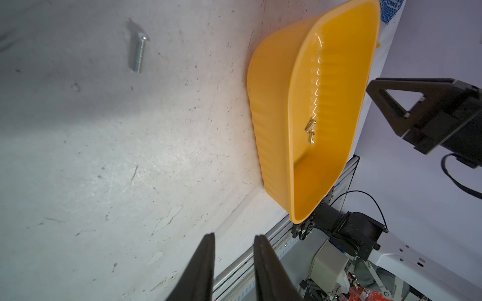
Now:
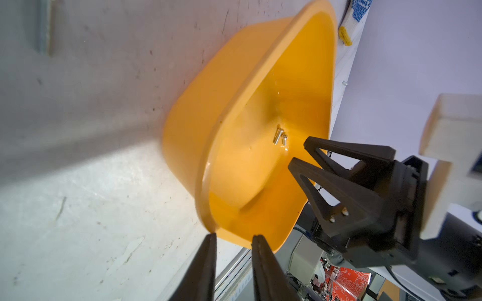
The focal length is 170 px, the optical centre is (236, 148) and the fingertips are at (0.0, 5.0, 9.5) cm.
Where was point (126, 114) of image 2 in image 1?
[177, 110]
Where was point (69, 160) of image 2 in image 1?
[141, 140]
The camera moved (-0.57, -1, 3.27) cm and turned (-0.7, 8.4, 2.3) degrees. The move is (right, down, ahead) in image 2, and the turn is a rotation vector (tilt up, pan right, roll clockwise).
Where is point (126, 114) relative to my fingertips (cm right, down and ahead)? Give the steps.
Same point in image 1: (177, 110)
Lens distortion: small
With the camera's turn undone = (177, 110) rotated by (0.7, -8.4, -2.3) degrees = (145, 108)
Shift in x = 145 − 126 = 19 px
Pixels from centre = 145 − 236 = -91 px
Depth = (focal length × move right − pixels from centre × move ahead) / shift = (170 × (-0.57) − (-91) × 3.27) / 19 = (-96.9 − (-297.57)) / 19 = 200.67 / 19 = 10.6 cm
Right of the camera = (x − centre x) × depth / focal length = (126 − 236) × 10.6 / 170 = -6.9 cm
Down from the camera = (y − centre y) × depth / focal length = (114 − 148) × 10.6 / 170 = -2.1 cm
From the fingertips = (right, down, depth) − fingertips = (-6.9, -2.1, 10.6) − (0.0, 5.0, 9.5) = (-6.9, -7.1, 1.1) cm
Between the fingers? no
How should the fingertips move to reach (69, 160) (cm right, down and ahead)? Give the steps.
Same point in image 1: (141, 140)
Lens distortion: small
With the camera's turn undone = (141, 140) rotated by (0.7, -8.4, -2.3) degrees = (105, 142)
Shift in x = 105 − 69 = 36 px
Pixels from centre = 105 − 236 = -131 px
Depth = (focal length × move right − pixels from centre × move ahead) / shift = (170 × (-0.57) − (-131) × 3.27) / 36 = (-96.9 − (-428.37)) / 36 = 331.47 / 36 = 9.2 cm
Right of the camera = (x − centre x) × depth / focal length = (69 − 236) × 9.2 / 170 = -9.0 cm
Down from the camera = (y − centre y) × depth / focal length = (160 − 148) × 9.2 / 170 = 0.6 cm
From the fingertips = (right, down, depth) − fingertips = (-9.0, 0.6, 9.2) − (0.0, 5.0, 9.5) = (-9.0, -4.4, -0.3) cm
Between the fingers? no
